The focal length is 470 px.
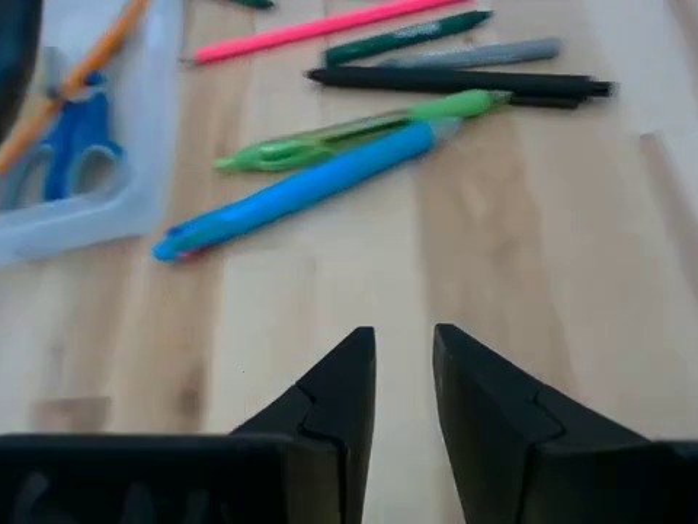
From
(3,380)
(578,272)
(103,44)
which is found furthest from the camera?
(103,44)

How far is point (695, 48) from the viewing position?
0.20 m

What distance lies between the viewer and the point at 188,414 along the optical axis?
0.604 ft

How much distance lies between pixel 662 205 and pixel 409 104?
0.385ft

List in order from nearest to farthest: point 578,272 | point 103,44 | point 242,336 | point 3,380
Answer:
point 578,272
point 242,336
point 3,380
point 103,44

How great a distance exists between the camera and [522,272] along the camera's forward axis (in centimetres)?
17.4

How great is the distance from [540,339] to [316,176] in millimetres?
112

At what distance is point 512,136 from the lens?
0.20 metres

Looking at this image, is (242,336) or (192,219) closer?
(242,336)

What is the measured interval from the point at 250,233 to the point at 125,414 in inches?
3.56

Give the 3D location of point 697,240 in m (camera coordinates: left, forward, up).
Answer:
(-0.124, 0.163, 0.008)

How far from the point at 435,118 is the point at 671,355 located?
0.13m

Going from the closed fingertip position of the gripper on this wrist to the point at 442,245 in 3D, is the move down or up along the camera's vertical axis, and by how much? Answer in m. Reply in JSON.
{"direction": "up", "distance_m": 0.027}

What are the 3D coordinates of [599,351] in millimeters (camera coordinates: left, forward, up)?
(-85, 155, -30)

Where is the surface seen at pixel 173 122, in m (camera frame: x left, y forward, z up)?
(0.096, 0.263, 0.077)

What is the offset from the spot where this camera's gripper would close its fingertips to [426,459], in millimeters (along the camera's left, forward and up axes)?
(-12, 45, -45)

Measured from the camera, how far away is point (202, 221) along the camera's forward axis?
21.0cm

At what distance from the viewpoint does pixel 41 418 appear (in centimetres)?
20.0

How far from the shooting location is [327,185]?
205 millimetres

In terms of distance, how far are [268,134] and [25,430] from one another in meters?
0.17

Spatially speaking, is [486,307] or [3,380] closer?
[486,307]

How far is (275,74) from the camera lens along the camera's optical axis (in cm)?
26.1

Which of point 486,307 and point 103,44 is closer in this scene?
point 486,307

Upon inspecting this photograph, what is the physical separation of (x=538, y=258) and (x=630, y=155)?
0.06m

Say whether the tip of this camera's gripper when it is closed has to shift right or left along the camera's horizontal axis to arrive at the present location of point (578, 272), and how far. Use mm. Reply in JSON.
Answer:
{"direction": "right", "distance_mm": 70}

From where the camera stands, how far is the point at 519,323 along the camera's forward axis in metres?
0.17

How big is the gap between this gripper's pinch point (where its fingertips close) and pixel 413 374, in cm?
6.3
